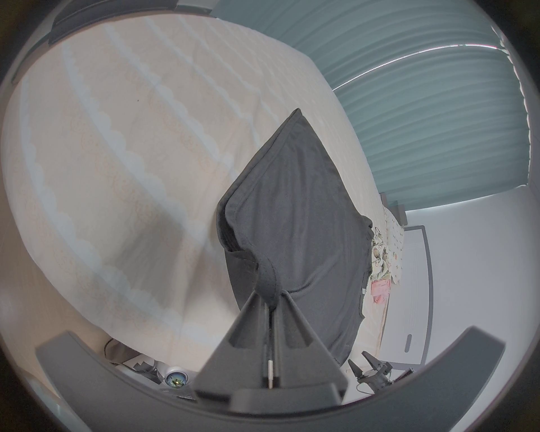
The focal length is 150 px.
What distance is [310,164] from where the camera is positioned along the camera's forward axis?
0.278m

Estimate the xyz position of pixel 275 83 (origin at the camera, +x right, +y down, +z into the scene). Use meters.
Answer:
(0.015, -0.312, 0.267)

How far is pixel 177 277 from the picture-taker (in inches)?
4.09

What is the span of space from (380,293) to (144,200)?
84.9 cm

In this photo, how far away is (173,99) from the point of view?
115mm

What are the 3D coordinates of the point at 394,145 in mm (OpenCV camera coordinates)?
(1265, -719, 1105)

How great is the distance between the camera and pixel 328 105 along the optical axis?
547 millimetres

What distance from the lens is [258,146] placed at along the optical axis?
193 millimetres

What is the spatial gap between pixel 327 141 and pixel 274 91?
222 mm

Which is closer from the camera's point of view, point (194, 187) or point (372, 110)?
point (194, 187)

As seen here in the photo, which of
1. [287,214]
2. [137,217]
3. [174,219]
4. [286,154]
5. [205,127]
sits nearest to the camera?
[137,217]

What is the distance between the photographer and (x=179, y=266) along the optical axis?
108 mm

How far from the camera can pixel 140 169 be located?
0.094 meters

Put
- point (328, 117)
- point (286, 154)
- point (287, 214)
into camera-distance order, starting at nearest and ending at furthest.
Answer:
point (287, 214) < point (286, 154) < point (328, 117)

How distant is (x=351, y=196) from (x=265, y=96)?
1.316ft

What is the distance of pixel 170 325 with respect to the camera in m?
0.090

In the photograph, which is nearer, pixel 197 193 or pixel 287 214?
pixel 197 193

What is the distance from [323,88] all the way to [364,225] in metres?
0.746

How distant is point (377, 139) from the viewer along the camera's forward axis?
116.3 centimetres

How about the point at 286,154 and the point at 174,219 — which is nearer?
the point at 174,219

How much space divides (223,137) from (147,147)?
84 mm

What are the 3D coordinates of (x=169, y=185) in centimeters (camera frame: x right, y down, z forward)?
(-8.7, -2.7, 11.1)

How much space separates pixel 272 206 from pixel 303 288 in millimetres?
131
